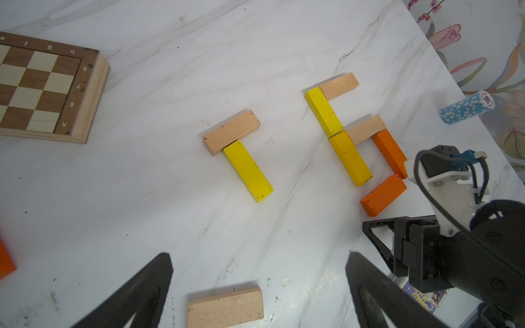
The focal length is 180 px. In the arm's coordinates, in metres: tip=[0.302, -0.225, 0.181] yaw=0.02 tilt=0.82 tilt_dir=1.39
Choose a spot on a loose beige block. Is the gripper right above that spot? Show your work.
Loose beige block: at (225, 307)
Going straight down, the gripper lands at: (233, 240)
Offset right in the picture ≈ -0.008 m
Offset up in the picture ≈ -0.068 m
Picture right, in the arm's axes = (cos(yaw), sin(yaw)) = (cos(0.02), sin(0.02)) = (1.000, 0.020)
Picture up, in the arm's axes = (-sin(yaw), cos(yaw)) = (-0.020, 1.000)
Move = offset right × picture right + offset up × picture up = -0.008 × (1.000, 0.020) + (-0.068) × (-0.020, 1.000) = (-0.007, -0.068) m
New position = tip + move = (0.302, -0.225) + (-0.007, -0.068) = (0.295, -0.293) m
Length of the move = √((-0.007)² + (-0.068)²) = 0.068 m
Lined up (within 0.02 m)? 0.068 ≥ 0.02, so no
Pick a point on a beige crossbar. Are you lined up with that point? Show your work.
Beige crossbar: at (366, 129)
Going straight down, the gripper lands at: (233, 240)
Offset right in the picture ≈ 0.234 m
Offset up in the picture ≈ 0.175 m
Picture right, in the arm's axes = (cos(yaw), sin(yaw)) = (cos(0.02), sin(0.02)) = (1.000, 0.020)
Picture up, in the arm's axes = (-sin(yaw), cos(yaw)) = (-0.020, 1.000)
Move = offset right × picture right + offset up × picture up = 0.234 × (1.000, 0.020) + 0.175 × (-0.020, 1.000) = (0.231, 0.180) m
New position = tip + move = (0.302, -0.225) + (0.231, 0.180) = (0.533, -0.045) m
Length of the move = √(0.231² + 0.180²) = 0.293 m
Lined up (within 0.02 m)? 0.293 ≥ 0.02, so no
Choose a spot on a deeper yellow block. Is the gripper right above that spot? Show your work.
Deeper yellow block: at (352, 161)
Going straight down, the gripper lands at: (233, 240)
Offset right in the picture ≈ 0.193 m
Offset up in the picture ≈ 0.114 m
Picture right, in the arm's axes = (cos(yaw), sin(yaw)) = (cos(0.02), sin(0.02)) = (1.000, 0.020)
Picture up, in the arm's axes = (-sin(yaw), cos(yaw)) = (-0.020, 1.000)
Move = offset right × picture right + offset up × picture up = 0.193 × (1.000, 0.020) + 0.114 × (-0.020, 1.000) = (0.191, 0.118) m
New position = tip + move = (0.302, -0.225) + (0.191, 0.118) = (0.493, -0.107) m
Length of the move = √(0.191² + 0.118²) = 0.225 m
Lined up (within 0.02 m)? 0.225 ≥ 0.02, so no
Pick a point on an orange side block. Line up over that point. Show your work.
Orange side block: at (388, 152)
Going straight down, the gripper lands at: (233, 240)
Offset right in the picture ≈ 0.273 m
Offset up in the picture ≈ 0.138 m
Picture right, in the arm's axes = (cos(yaw), sin(yaw)) = (cos(0.02), sin(0.02)) = (1.000, 0.020)
Picture up, in the arm's axes = (-sin(yaw), cos(yaw)) = (-0.020, 1.000)
Move = offset right × picture right + offset up × picture up = 0.273 × (1.000, 0.020) + 0.138 × (-0.020, 1.000) = (0.270, 0.143) m
New position = tip + move = (0.302, -0.225) + (0.270, 0.143) = (0.572, -0.082) m
Length of the move = √(0.270² + 0.143²) = 0.306 m
Lined up before the move (within 0.02 m)? 0.306 ≥ 0.02, so no
